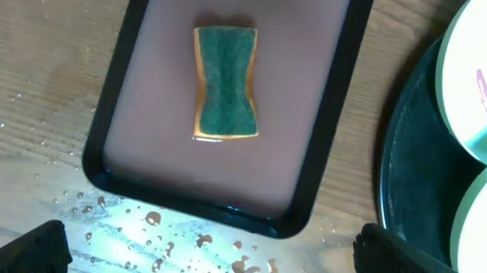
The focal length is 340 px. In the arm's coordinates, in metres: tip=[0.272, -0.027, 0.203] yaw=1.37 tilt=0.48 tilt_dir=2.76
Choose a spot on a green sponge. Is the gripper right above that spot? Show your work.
Green sponge: at (226, 82)
Going straight down, the gripper lands at: (189, 160)
Offset right in the image ≈ 0.029 m
Offset up in the image ≈ 0.067 m
Image right, in the arm's axes = (cos(yaw), sin(yaw)) = (cos(1.37), sin(1.37)) = (0.199, 0.980)
Image up, in the arm's axes = (-sin(yaw), cos(yaw)) = (-0.980, 0.199)
Move = offset right × image right + offset up × image up = 0.029 × (0.199, 0.980) + 0.067 × (-0.980, 0.199) = (-0.060, 0.042) m
Goal = tip + move = (0.272, -0.027) + (-0.060, 0.042) = (0.212, 0.015) m
Distance to move = √((-0.060)² + 0.042²) = 0.073 m
Lined up (within 0.02 m)? 0.073 ≥ 0.02, so no
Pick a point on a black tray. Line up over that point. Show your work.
Black tray: at (410, 172)
Going straight down, the gripper lands at: (189, 160)
Offset right in the image ≈ 0.206 m
Offset up in the image ≈ -0.011 m
Image right, in the arm's axes = (cos(yaw), sin(yaw)) = (cos(1.37), sin(1.37)) = (0.199, 0.980)
Image up, in the arm's axes = (-sin(yaw), cos(yaw)) = (-0.980, 0.199)
Move = offset right × image right + offset up × image up = 0.206 × (0.199, 0.980) + (-0.011) × (-0.980, 0.199) = (0.052, 0.200) m
Goal = tip + move = (0.272, -0.027) + (0.052, 0.200) = (0.324, 0.173) m
Distance to move = √(0.052² + 0.200²) = 0.207 m
Lined up to begin with (within 0.02 m)? 0.207 ≥ 0.02, so no
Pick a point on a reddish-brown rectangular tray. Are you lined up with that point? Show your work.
Reddish-brown rectangular tray: at (315, 140)
Going straight down, the gripper lands at: (189, 160)
Offset right in the image ≈ 0.115 m
Offset up in the image ≈ 0.018 m
Image right, in the arm's axes = (cos(yaw), sin(yaw)) = (cos(1.37), sin(1.37)) = (0.199, 0.980)
Image up, in the arm's axes = (-sin(yaw), cos(yaw)) = (-0.980, 0.199)
Move = offset right × image right + offset up × image up = 0.115 × (0.199, 0.980) + 0.018 × (-0.980, 0.199) = (0.005, 0.116) m
Goal = tip + move = (0.272, -0.027) + (0.005, 0.116) = (0.277, 0.089) m
Distance to move = √(0.005² + 0.116²) = 0.116 m
Lined up (within 0.02 m)? 0.116 ≥ 0.02, so no
